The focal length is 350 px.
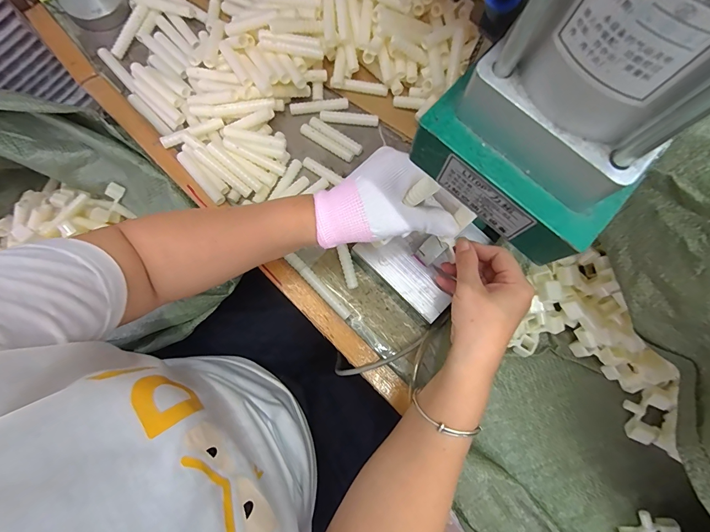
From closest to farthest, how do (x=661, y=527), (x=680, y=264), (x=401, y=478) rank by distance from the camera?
(x=680, y=264) < (x=401, y=478) < (x=661, y=527)

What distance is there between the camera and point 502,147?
0.158m

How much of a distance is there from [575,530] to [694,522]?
127 millimetres

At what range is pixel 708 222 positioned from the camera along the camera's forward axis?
259 mm

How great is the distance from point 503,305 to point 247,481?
24.7 centimetres

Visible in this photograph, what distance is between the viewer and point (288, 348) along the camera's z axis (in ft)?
1.694

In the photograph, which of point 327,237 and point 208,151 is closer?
point 327,237

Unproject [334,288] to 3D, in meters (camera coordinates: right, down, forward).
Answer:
(-0.025, 0.028, 0.443)

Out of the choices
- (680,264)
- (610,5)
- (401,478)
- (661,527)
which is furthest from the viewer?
(661,527)

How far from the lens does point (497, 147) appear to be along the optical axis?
0.524ft

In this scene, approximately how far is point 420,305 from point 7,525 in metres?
0.331

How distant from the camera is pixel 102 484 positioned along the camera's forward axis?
7.45 inches

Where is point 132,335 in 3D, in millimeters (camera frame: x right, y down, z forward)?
(-274, 85, 438)

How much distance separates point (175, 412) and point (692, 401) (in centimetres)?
38.9

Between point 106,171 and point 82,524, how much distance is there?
527 mm

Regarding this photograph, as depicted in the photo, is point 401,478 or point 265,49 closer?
point 401,478

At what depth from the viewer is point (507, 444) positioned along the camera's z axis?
0.409m

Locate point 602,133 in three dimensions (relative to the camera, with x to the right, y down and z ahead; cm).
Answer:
(8.9, -4.8, 12.8)

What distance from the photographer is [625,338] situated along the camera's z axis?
372mm

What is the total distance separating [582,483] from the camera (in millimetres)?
406

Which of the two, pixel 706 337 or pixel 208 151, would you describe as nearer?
pixel 706 337

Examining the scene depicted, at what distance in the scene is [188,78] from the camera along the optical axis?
0.485 metres

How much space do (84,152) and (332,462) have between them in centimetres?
57.7
